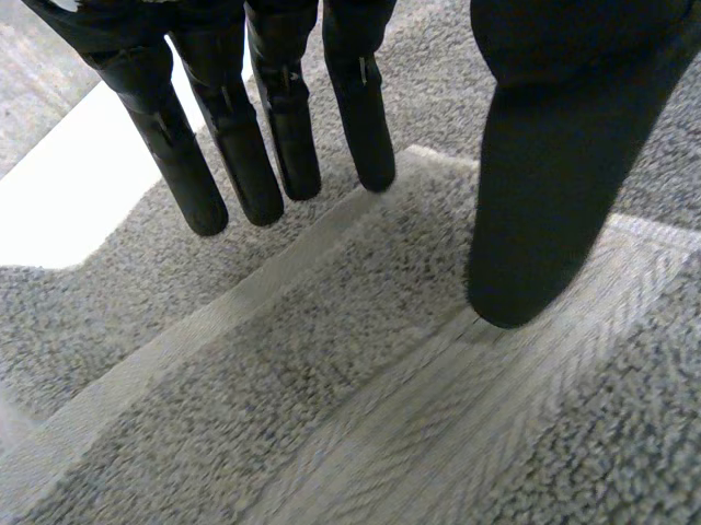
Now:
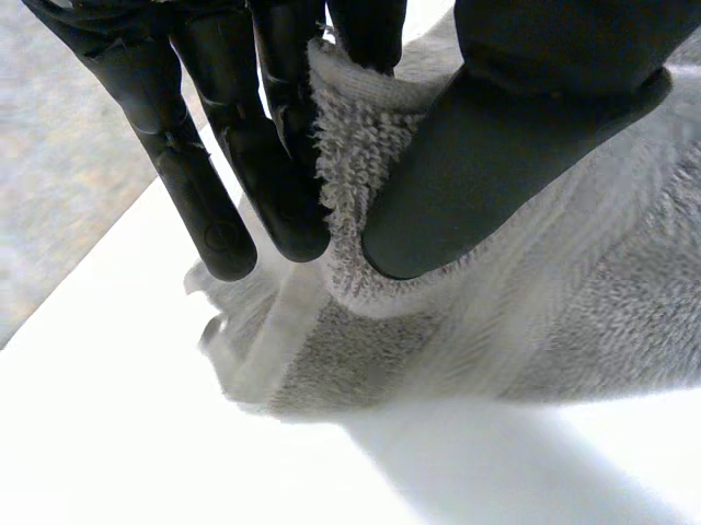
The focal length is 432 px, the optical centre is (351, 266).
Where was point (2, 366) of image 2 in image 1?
out of view
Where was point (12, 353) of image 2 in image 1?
out of view
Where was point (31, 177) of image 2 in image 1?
out of view
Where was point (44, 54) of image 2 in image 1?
out of view
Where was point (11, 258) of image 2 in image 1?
out of view
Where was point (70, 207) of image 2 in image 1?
out of view
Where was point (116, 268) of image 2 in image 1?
out of view
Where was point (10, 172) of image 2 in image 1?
out of view
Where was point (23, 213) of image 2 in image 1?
out of view
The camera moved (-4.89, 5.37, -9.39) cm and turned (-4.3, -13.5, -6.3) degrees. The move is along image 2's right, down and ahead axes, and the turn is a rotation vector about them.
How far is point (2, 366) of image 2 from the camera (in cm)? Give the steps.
In image 1: out of view, so can't triangulate
Depth by eye ≈ 51.5 cm
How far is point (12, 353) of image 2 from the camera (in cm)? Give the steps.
In image 1: out of view, so can't triangulate
Depth by eye ≈ 51.7 cm
